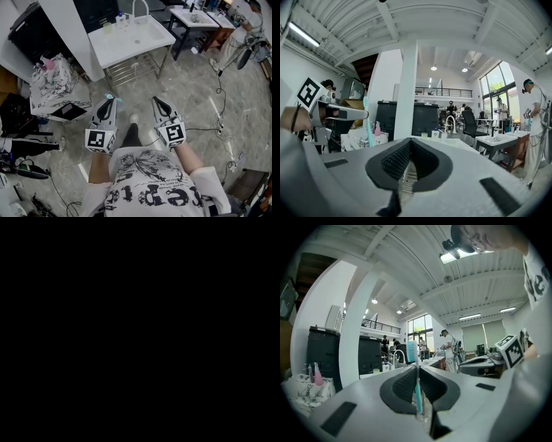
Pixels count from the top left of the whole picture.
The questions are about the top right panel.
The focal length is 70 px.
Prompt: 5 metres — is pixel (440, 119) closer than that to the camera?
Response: Yes.

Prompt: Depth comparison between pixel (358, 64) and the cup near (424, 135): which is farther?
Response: Pixel (358, 64).

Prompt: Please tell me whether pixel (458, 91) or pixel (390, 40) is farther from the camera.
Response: Pixel (458, 91).

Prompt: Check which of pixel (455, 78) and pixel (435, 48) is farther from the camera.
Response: Pixel (455, 78).

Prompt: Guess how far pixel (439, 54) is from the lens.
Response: Roughly 4.88 metres.

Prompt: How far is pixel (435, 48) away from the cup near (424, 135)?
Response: Roughly 6.12 metres.

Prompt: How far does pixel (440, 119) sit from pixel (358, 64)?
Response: Roughly 4.83 metres.

